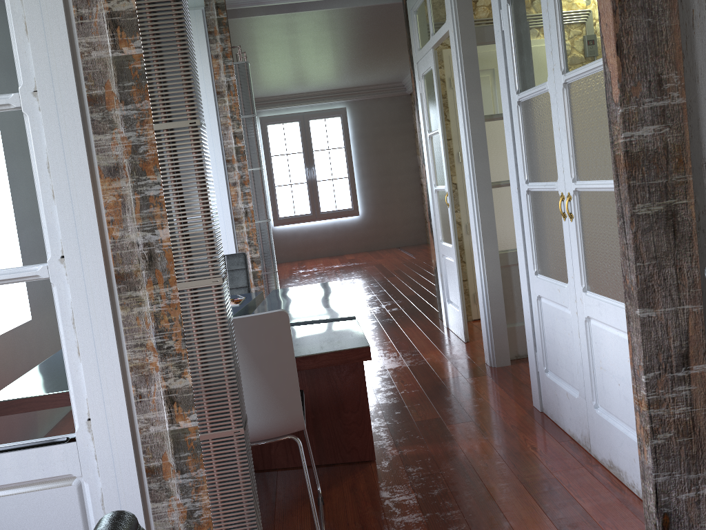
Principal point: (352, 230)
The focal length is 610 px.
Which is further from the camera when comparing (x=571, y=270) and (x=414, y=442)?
(x=414, y=442)

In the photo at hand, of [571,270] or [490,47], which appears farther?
[490,47]

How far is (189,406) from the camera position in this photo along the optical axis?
1.58 m

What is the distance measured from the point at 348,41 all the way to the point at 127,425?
6485mm

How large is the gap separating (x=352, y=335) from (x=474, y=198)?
5.38 ft

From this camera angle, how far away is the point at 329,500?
2532 millimetres

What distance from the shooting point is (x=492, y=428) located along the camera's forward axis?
3033 mm

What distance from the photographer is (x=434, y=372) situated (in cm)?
400

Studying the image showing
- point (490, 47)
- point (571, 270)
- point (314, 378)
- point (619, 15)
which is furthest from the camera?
point (490, 47)

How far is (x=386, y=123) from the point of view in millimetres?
11279

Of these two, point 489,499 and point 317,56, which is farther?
point 317,56

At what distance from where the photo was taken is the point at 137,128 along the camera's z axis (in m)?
1.52

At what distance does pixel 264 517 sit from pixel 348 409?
593 mm

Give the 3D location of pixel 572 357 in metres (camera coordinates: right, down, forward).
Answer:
(0.98, 0.56, 2.72)

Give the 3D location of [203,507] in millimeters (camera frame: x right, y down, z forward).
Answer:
(-393, 725, 1602)

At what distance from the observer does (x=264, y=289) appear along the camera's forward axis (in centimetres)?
470

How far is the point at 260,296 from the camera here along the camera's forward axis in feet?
12.9

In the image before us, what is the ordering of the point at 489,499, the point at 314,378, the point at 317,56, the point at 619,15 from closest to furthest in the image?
the point at 619,15 → the point at 489,499 → the point at 314,378 → the point at 317,56

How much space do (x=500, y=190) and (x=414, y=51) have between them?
1600 millimetres

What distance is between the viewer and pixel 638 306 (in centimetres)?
159

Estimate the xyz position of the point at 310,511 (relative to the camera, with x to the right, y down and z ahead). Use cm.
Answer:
(-17, 113, 247)

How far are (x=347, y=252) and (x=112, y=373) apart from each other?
9813 millimetres

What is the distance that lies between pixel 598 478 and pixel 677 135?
1.52 meters
